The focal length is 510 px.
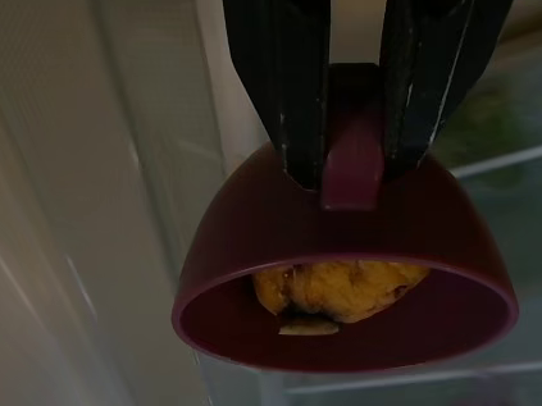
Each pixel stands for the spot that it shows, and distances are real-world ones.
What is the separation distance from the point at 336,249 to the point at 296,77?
0.032 m

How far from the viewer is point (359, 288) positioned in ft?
0.483

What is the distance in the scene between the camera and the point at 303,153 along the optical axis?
81mm

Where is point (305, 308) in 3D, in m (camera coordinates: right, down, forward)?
(0.011, 0.032, 0.153)

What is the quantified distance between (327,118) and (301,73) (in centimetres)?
1.5

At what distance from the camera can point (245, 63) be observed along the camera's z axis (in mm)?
71

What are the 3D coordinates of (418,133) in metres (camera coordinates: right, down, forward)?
(0.022, -0.011, 0.077)

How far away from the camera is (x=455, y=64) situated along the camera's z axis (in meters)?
0.070

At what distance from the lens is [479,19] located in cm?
6.6

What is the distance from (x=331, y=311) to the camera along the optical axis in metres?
0.153

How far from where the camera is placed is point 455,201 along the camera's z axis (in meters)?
0.104

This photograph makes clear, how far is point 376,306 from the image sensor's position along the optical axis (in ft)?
0.499

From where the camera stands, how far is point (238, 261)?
103mm

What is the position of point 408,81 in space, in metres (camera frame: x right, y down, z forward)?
(0.019, -0.017, 0.072)
